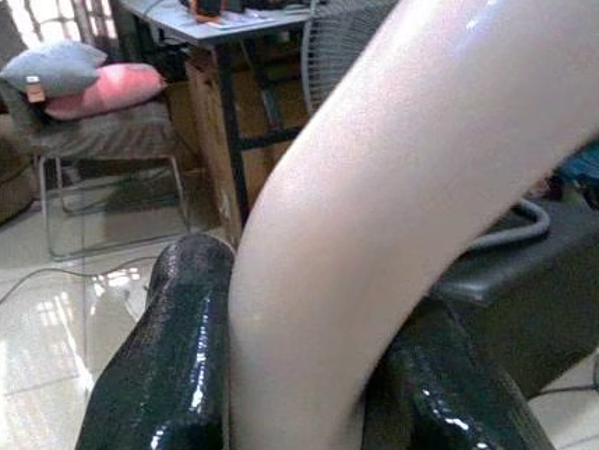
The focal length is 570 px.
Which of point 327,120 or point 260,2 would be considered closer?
point 327,120

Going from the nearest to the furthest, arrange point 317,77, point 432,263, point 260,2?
point 432,263, point 317,77, point 260,2

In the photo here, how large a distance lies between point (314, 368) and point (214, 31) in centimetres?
97.3

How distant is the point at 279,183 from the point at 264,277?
12mm

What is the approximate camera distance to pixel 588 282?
0.995m

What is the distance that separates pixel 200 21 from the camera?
1090mm

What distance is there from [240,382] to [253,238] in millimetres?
19

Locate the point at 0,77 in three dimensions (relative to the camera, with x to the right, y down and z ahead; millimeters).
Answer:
(-746, -369, 1344)

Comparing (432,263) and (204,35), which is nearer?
(432,263)

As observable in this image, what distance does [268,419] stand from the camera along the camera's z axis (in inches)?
2.86

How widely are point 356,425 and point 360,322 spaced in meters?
0.020

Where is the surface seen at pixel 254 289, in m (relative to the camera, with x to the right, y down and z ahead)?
(-0.006, 0.008, 0.069)

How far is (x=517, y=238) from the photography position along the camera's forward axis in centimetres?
92.0

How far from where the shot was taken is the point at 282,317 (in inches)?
2.65

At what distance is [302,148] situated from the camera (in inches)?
2.75

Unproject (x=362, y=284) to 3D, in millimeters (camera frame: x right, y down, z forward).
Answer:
(7, 7, 64)

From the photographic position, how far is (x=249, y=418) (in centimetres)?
7.4

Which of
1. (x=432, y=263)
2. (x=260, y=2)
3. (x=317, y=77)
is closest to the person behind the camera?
(x=432, y=263)

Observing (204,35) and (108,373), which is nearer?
(108,373)

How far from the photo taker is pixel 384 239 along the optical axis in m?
0.062

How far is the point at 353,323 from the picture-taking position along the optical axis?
6.6 centimetres
